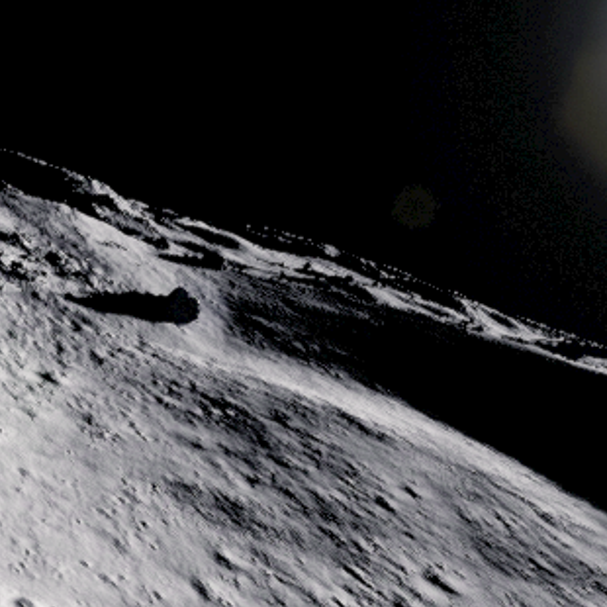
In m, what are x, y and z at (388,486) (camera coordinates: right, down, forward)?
(4.20, 8.82, 31.25)

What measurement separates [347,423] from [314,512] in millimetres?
13745

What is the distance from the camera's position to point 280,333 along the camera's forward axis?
62.9m

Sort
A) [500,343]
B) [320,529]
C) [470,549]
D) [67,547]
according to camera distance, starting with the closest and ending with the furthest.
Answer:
1. [67,547]
2. [320,529]
3. [470,549]
4. [500,343]

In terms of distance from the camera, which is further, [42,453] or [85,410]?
[85,410]

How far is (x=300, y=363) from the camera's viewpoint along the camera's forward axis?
5637 cm

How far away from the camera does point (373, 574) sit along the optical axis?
22770 millimetres

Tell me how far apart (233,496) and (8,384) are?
11122 millimetres

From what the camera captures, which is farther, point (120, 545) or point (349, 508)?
point (349, 508)

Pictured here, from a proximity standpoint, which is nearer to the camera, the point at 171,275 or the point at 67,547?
the point at 67,547

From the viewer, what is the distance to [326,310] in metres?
76.2

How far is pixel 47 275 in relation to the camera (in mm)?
46903

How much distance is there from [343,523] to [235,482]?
183 inches

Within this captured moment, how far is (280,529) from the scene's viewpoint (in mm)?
23749

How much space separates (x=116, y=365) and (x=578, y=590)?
25.7 metres

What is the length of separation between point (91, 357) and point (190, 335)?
15.1 metres

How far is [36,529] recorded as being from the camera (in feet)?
58.2

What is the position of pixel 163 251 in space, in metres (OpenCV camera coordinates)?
(-17.22, -6.58, 77.83)

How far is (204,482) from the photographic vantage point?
25475 millimetres

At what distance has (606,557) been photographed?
3223cm

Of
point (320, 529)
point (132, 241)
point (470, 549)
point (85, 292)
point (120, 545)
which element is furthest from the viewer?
point (132, 241)

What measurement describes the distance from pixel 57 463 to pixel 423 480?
1891 centimetres

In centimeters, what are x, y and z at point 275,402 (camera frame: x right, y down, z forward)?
(-169, 600, 3942)
